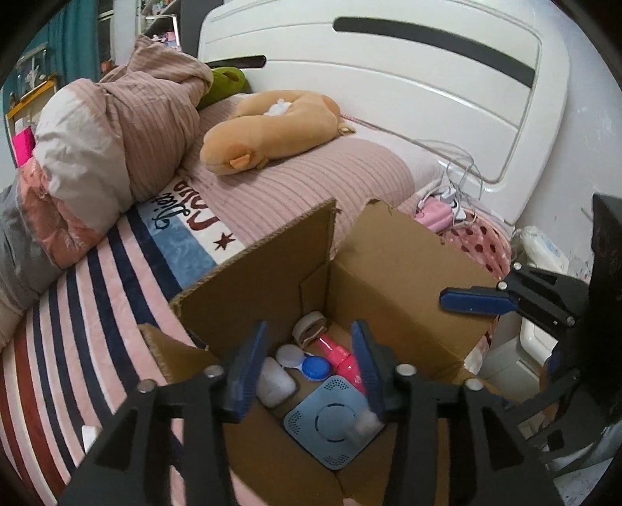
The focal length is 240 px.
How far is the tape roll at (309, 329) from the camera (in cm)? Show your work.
Physical size ≈ 4.4 cm
Edge pixels: (294, 341), (324, 316)
Apparent size = √((324 - 294)² + (341 - 316)²) = 39 px
Depth = focal length · physical size / apparent size = 240 · 4.4 / 39 = 27.1 cm
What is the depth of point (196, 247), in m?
0.373
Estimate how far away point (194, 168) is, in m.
0.474
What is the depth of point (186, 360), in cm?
11.7
